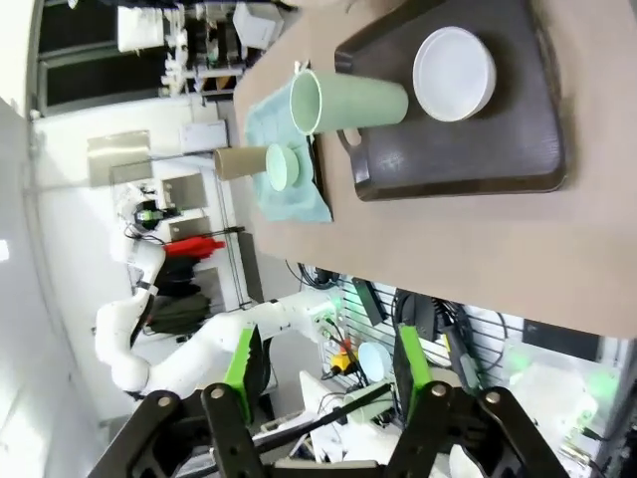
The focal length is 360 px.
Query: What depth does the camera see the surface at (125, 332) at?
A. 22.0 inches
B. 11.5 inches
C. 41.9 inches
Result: C
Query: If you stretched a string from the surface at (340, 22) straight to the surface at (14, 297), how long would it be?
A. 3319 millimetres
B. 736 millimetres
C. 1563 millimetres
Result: A
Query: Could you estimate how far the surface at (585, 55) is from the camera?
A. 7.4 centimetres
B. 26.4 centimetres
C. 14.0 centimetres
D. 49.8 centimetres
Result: B
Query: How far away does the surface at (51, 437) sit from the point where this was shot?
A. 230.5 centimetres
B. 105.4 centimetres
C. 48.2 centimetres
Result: A
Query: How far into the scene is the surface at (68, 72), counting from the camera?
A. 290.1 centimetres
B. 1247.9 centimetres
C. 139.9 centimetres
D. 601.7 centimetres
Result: A
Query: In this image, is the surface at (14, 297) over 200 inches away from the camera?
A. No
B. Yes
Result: A
